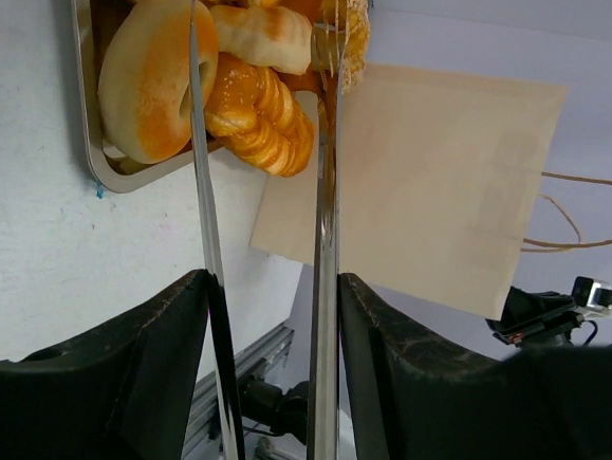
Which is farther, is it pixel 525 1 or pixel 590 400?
pixel 525 1

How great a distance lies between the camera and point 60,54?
0.20m

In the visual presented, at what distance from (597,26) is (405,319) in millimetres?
969

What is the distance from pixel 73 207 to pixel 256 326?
0.48 metres

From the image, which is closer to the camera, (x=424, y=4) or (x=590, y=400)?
(x=590, y=400)

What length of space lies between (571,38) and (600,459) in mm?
1039

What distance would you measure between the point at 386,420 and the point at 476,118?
44.9 cm

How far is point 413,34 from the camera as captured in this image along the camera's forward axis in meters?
0.91

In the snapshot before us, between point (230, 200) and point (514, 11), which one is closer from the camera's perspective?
point (230, 200)

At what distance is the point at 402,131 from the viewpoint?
18.94 inches

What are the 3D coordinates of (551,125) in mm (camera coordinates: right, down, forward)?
(251, -107, 433)

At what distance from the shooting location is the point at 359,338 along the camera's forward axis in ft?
0.32

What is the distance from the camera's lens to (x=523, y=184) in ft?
1.48

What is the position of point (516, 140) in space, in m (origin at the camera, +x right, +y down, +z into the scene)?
(0.223, -0.095, 0.448)

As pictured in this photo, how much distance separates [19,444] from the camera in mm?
49

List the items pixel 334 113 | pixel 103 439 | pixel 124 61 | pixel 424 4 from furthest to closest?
pixel 424 4
pixel 124 61
pixel 334 113
pixel 103 439

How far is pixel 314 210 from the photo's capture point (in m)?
0.51

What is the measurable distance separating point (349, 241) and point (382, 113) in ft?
0.50

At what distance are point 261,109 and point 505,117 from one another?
0.868 feet

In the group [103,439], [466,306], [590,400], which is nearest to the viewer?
[590,400]

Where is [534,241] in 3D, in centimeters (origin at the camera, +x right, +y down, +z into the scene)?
(45.9, 2.4, 85.1)

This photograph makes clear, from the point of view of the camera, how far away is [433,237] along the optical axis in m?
0.47

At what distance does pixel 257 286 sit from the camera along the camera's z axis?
62.3 cm
